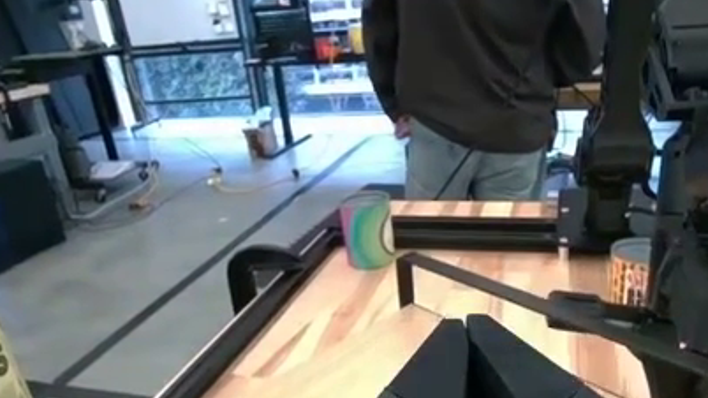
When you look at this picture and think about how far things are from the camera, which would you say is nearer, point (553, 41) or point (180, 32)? point (553, 41)
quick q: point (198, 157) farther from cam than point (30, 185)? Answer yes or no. Yes
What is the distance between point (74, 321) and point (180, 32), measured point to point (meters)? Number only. 3.29
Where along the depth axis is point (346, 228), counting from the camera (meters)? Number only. 0.71
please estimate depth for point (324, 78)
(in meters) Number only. 4.83
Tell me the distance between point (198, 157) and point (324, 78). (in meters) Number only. 1.22
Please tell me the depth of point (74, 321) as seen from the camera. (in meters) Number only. 2.37
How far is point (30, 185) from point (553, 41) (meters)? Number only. 2.84
